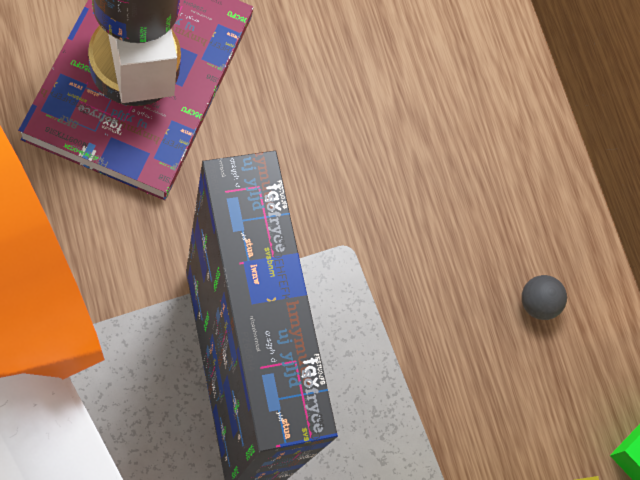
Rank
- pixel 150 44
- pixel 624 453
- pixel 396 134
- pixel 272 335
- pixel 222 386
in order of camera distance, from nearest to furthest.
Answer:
1. pixel 272 335
2. pixel 222 386
3. pixel 150 44
4. pixel 624 453
5. pixel 396 134

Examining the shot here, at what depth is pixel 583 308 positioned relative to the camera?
1087 mm

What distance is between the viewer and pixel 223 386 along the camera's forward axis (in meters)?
0.870

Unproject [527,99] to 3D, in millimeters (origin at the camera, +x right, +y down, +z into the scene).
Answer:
(214, -145, 1149)

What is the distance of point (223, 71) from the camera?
108.3 cm

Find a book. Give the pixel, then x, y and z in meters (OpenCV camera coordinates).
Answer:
[136,132], at (-0.172, -0.101, 1.047)

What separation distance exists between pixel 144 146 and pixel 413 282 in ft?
0.935

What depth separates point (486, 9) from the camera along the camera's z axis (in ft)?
3.855

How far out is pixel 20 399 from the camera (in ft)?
1.197

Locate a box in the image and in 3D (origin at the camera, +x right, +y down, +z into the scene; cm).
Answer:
(255,322), at (-4.3, 5.5, 74.7)

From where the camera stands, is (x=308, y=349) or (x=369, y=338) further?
(x=369, y=338)

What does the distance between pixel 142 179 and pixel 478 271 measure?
0.333 metres

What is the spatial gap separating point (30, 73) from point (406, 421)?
1.597ft

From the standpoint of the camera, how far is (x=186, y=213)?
3.458 ft

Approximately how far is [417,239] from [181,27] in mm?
309

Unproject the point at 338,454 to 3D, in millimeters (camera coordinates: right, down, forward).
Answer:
(17, 193, 1005)

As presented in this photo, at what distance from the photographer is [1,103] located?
1059mm

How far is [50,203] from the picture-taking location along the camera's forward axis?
103.7 centimetres

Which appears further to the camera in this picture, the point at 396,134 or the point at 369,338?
the point at 396,134
